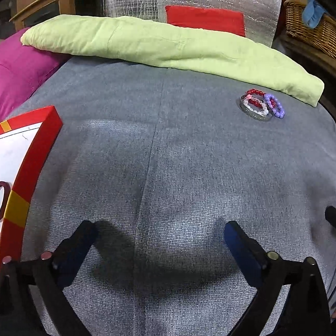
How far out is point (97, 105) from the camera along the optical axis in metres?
0.201

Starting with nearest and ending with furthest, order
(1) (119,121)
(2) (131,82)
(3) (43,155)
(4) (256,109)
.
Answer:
(3) (43,155), (1) (119,121), (4) (256,109), (2) (131,82)

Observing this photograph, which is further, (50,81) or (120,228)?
(50,81)

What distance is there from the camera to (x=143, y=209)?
0.386 feet

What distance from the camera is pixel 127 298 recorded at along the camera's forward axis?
77mm

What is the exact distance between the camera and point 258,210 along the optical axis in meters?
0.121

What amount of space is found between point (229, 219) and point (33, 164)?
7.36 inches

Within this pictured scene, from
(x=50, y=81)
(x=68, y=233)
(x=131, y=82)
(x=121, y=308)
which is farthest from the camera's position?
(x=50, y=81)

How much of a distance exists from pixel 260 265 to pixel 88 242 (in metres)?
0.101

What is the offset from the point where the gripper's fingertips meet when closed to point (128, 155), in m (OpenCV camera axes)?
(-0.029, -0.055, 0.022)

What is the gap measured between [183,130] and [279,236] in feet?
0.485

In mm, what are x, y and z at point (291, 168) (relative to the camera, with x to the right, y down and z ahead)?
(154, -2, 153)

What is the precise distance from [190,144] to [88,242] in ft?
0.423

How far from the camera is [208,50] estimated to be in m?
0.275

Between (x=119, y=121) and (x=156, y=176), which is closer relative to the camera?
(x=156, y=176)

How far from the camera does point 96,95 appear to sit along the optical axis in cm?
21.9

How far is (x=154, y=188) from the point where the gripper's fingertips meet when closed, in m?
0.026

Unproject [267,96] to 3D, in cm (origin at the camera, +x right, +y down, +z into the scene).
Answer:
(18.1, -13.1, 22.5)

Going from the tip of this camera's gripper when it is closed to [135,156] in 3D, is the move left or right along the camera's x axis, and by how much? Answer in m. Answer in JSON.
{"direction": "left", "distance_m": 0.023}

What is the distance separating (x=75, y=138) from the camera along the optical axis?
0.523 ft

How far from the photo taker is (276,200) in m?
0.127

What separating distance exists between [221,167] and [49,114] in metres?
0.194

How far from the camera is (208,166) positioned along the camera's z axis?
0.481ft

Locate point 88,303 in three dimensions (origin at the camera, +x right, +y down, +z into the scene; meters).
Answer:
(-0.054, 0.095, 0.071)

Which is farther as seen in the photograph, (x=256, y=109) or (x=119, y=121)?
(x=256, y=109)

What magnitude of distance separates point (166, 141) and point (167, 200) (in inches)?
2.59

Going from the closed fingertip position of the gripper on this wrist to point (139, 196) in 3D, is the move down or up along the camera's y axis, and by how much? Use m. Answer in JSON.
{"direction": "up", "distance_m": 0.020}
